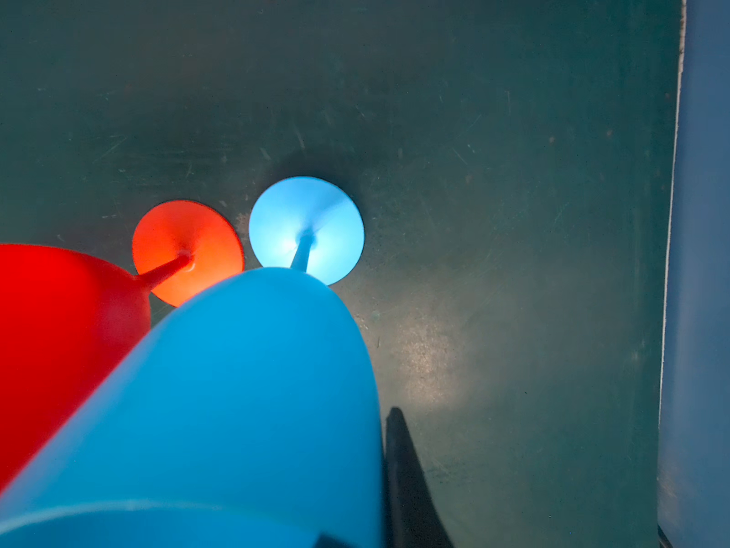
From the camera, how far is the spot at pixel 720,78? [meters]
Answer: Its depth is about 0.187 m.
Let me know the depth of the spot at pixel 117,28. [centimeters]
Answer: Its depth is about 17.3 cm.
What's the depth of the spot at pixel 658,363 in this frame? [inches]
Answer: It's about 10.0 in away.
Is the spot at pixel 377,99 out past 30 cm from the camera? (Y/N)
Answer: N
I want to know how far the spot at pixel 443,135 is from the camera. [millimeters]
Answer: The camera is 193 mm from the spot at pixel 443,135.
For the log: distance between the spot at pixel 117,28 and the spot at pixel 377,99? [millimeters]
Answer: Straight line: 155 mm.
